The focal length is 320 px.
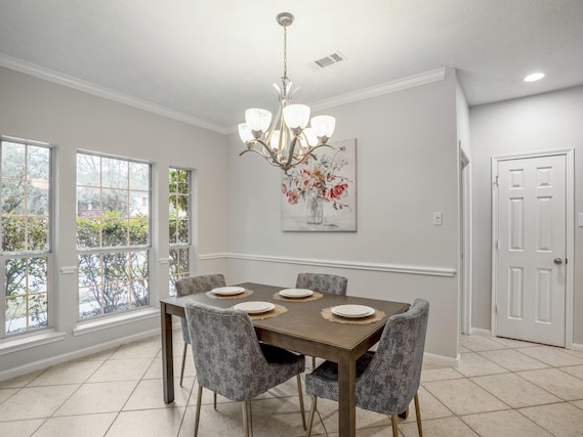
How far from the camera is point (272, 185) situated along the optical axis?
4056mm

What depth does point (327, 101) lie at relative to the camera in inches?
139

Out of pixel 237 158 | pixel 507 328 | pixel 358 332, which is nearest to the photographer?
pixel 358 332

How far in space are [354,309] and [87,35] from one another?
265 centimetres

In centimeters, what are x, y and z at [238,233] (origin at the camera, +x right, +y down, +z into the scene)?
(-74, 21, 443)

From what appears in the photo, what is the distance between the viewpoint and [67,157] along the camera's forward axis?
300 cm

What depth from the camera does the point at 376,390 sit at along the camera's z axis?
156 cm

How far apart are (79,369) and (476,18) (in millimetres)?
4129

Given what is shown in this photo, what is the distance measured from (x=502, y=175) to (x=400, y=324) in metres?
2.90

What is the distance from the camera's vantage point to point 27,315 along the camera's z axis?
2.87 meters

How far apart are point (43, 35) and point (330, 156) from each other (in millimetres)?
2583

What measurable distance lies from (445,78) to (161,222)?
10.8ft

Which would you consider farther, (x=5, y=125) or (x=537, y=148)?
(x=537, y=148)

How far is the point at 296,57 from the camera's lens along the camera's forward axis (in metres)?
2.62

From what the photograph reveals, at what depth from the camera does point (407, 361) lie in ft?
5.02

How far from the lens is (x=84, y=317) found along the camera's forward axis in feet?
10.6

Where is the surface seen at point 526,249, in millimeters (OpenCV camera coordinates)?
(2505, 329, 3402)

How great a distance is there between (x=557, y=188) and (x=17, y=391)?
5.11 metres

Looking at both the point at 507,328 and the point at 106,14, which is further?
the point at 507,328

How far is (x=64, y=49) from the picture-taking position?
249 centimetres

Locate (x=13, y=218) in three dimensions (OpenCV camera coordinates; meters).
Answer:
(-2.41, 0.00, 2.78)

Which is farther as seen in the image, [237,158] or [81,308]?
[237,158]

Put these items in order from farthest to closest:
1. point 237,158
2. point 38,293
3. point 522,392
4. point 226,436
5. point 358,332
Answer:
1. point 237,158
2. point 38,293
3. point 522,392
4. point 226,436
5. point 358,332
